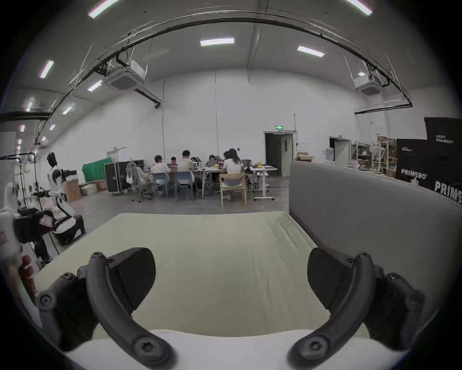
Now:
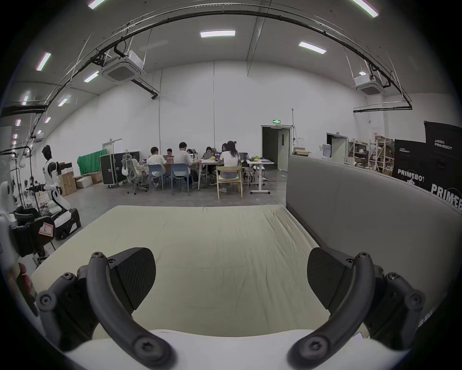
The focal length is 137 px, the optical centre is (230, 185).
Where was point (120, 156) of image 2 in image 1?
[124, 165]
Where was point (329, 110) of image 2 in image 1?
[331, 113]
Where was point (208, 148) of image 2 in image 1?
[211, 156]
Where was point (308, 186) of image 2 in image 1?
[310, 191]
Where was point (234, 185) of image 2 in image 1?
[238, 193]
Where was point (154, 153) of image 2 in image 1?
[158, 161]
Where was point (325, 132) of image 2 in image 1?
[328, 136]
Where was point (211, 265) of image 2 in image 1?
[213, 271]
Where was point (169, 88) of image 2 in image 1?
[172, 97]
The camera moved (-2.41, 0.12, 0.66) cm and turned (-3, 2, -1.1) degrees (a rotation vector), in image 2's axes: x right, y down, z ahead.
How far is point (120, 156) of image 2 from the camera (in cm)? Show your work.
Same point in image 1: (124, 165)
Lens distortion: too large to triangulate
Depth by eye ≈ 413.8 cm
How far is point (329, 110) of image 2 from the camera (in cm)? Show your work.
Same point in image 1: (331, 113)
Lens distortion: too large to triangulate
Depth by eye ≈ 546.3 cm
